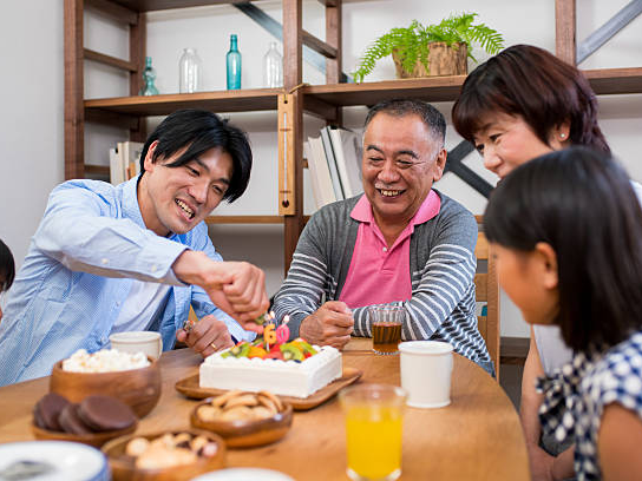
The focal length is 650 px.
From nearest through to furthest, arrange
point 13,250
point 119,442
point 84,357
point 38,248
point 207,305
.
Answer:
point 119,442
point 84,357
point 38,248
point 207,305
point 13,250

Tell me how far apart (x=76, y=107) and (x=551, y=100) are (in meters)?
2.40

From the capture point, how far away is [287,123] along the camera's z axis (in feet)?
9.27

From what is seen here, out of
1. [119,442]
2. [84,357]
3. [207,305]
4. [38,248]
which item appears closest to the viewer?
[119,442]

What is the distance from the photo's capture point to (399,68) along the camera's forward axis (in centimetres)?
283

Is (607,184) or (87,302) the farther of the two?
(87,302)

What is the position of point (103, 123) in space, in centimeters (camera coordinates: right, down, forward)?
(-112, -61, 332)

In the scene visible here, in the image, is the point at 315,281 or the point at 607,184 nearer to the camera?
the point at 607,184

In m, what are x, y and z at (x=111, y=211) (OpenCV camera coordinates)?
(-0.58, -0.08, 1.79)

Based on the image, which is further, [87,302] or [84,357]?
[87,302]

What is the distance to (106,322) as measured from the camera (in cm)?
169

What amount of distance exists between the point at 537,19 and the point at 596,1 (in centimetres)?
25

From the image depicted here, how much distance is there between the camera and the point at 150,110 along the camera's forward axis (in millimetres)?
3293

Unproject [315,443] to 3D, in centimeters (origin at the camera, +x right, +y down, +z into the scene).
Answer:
(-1, 30, 95)

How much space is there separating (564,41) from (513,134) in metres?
1.35

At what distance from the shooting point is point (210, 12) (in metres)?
3.35

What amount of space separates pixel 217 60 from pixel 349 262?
1.68m

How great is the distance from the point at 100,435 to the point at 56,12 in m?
2.82

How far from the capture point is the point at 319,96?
9.68 ft

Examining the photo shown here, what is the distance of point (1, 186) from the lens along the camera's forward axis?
283 cm

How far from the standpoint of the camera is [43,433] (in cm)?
87

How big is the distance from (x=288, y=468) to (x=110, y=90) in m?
3.00

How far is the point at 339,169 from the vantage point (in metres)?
2.89
